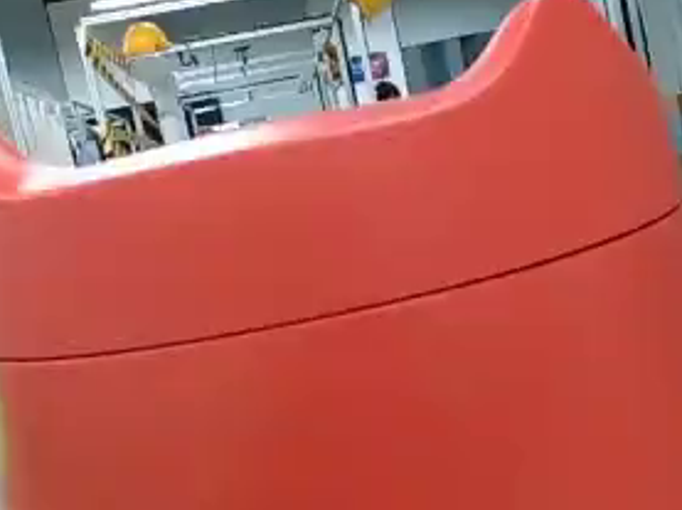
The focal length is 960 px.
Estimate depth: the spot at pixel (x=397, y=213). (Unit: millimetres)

That's 161 millimetres.

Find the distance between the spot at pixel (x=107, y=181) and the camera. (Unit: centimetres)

Roughly 17.1 centimetres.

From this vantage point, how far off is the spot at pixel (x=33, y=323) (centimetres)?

Its depth is about 18.3 centimetres.

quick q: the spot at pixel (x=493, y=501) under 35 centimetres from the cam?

yes

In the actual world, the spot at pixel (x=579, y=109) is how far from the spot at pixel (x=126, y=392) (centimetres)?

It's about 9.7 centimetres.

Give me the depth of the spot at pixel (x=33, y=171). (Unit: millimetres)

About 192 millimetres from the camera.

